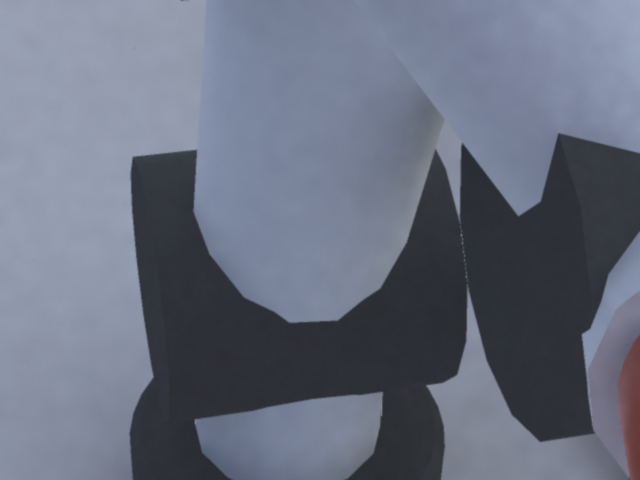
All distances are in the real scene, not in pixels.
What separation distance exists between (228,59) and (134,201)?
160 mm

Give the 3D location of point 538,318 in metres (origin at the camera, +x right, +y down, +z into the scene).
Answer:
(0.054, 0.019, 0.360)

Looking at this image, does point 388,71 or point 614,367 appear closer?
point 614,367

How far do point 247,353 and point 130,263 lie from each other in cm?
23.2

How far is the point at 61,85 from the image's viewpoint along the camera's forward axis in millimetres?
825

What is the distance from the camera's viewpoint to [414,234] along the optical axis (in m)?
0.49

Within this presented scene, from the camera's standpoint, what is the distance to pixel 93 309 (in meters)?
0.68

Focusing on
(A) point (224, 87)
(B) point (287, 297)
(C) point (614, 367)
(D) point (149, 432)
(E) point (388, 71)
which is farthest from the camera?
(D) point (149, 432)

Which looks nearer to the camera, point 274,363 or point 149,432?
point 274,363

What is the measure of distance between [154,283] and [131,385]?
0.16 m

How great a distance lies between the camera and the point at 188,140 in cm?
78.7

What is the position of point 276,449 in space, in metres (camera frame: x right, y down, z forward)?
(-0.016, 0.077, 0.537)

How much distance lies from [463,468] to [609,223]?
30.2 cm

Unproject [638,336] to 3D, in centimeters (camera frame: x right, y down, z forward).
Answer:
(6.8, 2.1, 31.1)

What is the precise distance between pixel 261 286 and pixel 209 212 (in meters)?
0.03

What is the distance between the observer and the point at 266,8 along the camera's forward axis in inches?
14.10

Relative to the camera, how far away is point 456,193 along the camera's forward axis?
0.76 metres

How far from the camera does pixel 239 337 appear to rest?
483 millimetres

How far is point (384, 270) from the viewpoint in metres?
0.48

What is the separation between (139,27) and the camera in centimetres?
87.6

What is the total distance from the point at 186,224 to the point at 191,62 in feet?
1.25

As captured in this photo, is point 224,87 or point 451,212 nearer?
point 224,87

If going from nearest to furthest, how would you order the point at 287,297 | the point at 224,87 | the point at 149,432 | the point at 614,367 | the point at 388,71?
the point at 614,367
the point at 388,71
the point at 224,87
the point at 287,297
the point at 149,432
